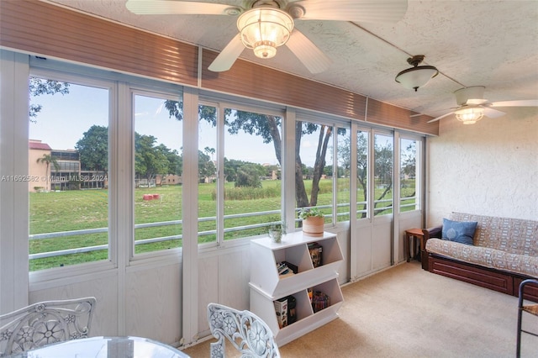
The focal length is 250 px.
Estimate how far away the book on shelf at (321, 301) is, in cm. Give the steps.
Edge pixels: (316, 290), (316, 312)
Actual span ≈ 22.6 cm
Span in the image = 312 - 290 = 22 px
Distance = focal length · actual span / span in the image = 250 · 22.6 / 22 = 256.8 cm
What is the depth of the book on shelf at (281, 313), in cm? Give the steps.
Edge pixels: (280, 299), (282, 328)
Actual span ≈ 26.2 cm
Span in the image = √((282 - 280)² + (328 - 299)²) = 29 px
Distance = focal length · actual span / span in the image = 250 · 26.2 / 29 = 225.9 cm
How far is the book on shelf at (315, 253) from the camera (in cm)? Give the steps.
Edge pixels: (313, 242), (320, 266)
Actual span ≈ 26.3 cm
Span in the image = √((320 - 313)² + (266 - 242)²) = 25 px
Distance = focal length · actual span / span in the image = 250 · 26.3 / 25 = 263.0 cm
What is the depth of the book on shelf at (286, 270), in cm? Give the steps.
Edge pixels: (277, 269), (297, 269)
Actual span ≈ 19.4 cm
Span in the image = 297 - 277 = 20 px
Distance = focal length · actual span / span in the image = 250 · 19.4 / 20 = 242.5 cm
